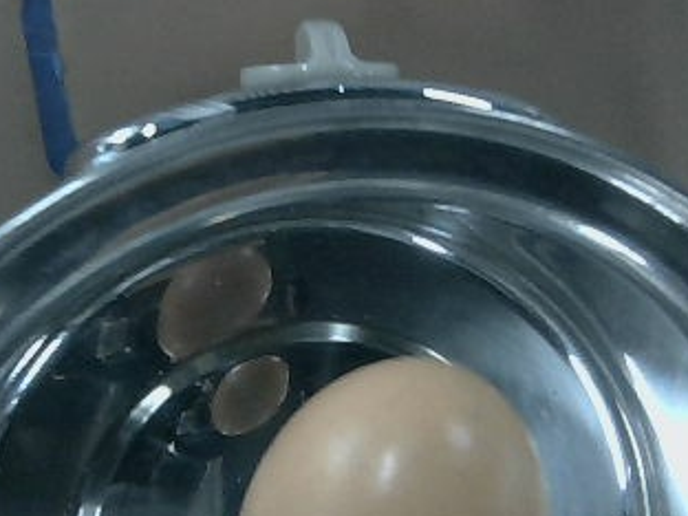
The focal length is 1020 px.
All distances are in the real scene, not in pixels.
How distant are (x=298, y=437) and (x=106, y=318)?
0.078 meters

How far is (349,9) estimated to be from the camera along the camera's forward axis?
0.987ft

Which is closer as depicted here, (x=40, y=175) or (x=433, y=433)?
(x=433, y=433)

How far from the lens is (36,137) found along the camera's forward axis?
28.9 centimetres

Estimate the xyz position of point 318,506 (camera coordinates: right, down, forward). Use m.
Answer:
(-0.004, 0.034, 0.141)

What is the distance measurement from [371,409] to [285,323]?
102 mm

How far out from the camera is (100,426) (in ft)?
0.779

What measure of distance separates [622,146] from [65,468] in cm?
19.1

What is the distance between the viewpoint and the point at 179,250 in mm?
205

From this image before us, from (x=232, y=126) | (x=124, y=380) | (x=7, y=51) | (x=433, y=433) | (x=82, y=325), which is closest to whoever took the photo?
(x=433, y=433)

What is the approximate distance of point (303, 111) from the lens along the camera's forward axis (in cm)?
18.4

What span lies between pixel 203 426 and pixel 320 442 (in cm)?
10.9

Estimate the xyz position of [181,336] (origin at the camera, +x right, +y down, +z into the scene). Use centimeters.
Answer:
(-3.8, 1.8, 23.7)

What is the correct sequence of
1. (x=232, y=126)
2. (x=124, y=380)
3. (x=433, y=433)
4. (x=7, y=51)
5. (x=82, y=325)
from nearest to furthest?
(x=433, y=433), (x=232, y=126), (x=82, y=325), (x=124, y=380), (x=7, y=51)

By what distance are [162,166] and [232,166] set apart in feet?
0.043

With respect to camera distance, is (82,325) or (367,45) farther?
(367,45)

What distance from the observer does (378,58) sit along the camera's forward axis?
30.4 centimetres

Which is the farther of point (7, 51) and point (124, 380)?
point (7, 51)

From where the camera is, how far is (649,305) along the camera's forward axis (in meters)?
0.219

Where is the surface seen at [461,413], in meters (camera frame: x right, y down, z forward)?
(0.017, 0.022, 0.147)

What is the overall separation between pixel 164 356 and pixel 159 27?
10.5 centimetres

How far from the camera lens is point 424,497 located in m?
0.140

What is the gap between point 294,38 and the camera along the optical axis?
299 mm
